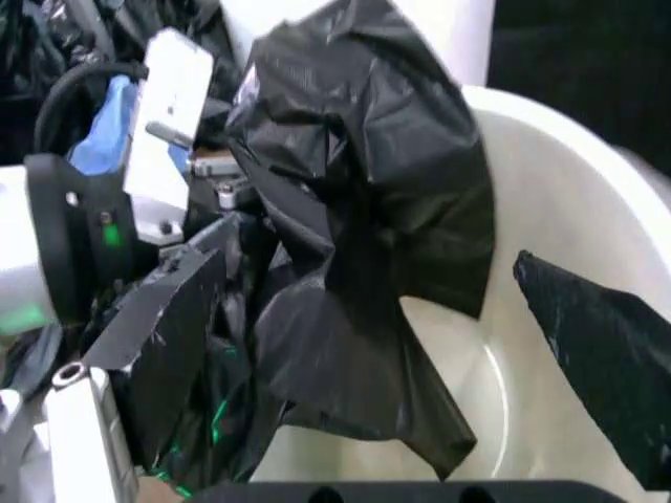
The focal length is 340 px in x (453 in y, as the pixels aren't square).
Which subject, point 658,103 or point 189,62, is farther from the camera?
point 658,103

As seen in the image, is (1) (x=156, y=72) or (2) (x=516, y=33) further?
(2) (x=516, y=33)

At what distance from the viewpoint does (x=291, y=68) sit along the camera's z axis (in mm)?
204

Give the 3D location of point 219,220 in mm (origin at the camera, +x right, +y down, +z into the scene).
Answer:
(-59, -13, 184)

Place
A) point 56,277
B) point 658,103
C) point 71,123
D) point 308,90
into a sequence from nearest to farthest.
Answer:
point 56,277
point 308,90
point 658,103
point 71,123

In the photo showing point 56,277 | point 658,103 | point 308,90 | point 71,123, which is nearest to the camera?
point 56,277

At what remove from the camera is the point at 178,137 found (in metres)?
0.18

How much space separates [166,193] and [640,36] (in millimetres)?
451

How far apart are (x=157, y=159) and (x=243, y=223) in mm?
51

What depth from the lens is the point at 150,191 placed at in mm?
177

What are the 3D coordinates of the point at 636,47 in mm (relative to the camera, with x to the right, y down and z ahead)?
(314, -156, 344)

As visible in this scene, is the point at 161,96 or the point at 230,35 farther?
the point at 230,35

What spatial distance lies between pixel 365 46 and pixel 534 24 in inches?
10.88

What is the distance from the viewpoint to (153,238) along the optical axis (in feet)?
0.58

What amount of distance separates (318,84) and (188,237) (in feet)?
0.33

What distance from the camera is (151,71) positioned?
7.17 inches

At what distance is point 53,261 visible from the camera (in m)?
0.15

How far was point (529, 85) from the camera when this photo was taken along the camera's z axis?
0.41m

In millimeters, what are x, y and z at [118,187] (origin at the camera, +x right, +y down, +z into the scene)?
(-108, -25, 173)

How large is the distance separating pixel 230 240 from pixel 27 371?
670mm

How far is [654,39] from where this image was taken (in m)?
0.33

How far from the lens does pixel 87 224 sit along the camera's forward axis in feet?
0.54

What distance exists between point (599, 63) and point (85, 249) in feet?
1.59
